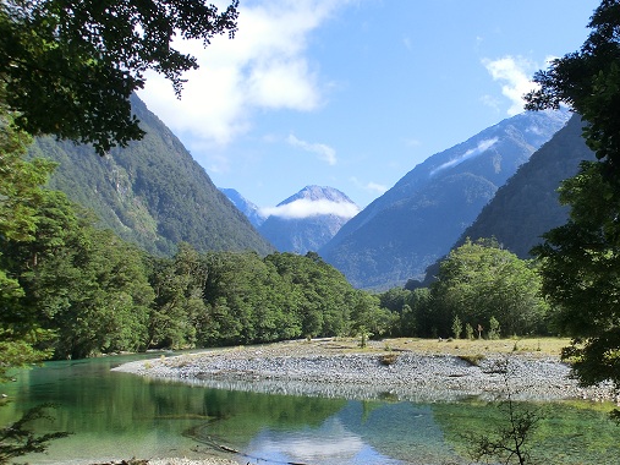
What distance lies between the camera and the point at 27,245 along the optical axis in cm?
4331

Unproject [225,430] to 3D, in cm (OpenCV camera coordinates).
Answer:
(-314, 736, 1812)

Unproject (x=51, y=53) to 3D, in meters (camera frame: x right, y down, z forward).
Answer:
(-2.17, -1.51, 4.16)

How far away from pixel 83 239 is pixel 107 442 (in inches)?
1369

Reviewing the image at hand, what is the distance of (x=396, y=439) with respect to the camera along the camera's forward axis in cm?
1590

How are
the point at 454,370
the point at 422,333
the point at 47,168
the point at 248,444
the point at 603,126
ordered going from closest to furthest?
the point at 603,126, the point at 47,168, the point at 248,444, the point at 454,370, the point at 422,333

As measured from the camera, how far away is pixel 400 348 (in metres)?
37.8

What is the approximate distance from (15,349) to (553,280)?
6901mm

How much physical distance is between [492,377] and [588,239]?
76.8 feet

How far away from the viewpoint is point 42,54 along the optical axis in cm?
434

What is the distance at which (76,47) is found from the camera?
4428 millimetres

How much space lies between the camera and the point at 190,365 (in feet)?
134

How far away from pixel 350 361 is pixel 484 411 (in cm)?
1681

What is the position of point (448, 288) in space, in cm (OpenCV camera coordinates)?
(1480, 598, 5203)

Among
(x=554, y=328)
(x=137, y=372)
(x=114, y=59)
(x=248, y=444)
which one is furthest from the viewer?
(x=137, y=372)

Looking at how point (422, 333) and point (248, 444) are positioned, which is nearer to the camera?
point (248, 444)

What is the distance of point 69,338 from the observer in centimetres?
4929

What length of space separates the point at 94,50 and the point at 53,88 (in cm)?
64

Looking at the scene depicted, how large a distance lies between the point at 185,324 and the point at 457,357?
43877 millimetres

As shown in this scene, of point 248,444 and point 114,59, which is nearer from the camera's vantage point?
point 114,59

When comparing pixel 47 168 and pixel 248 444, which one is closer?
pixel 47 168

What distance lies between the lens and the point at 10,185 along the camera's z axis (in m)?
7.23

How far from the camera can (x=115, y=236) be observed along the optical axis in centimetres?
6681
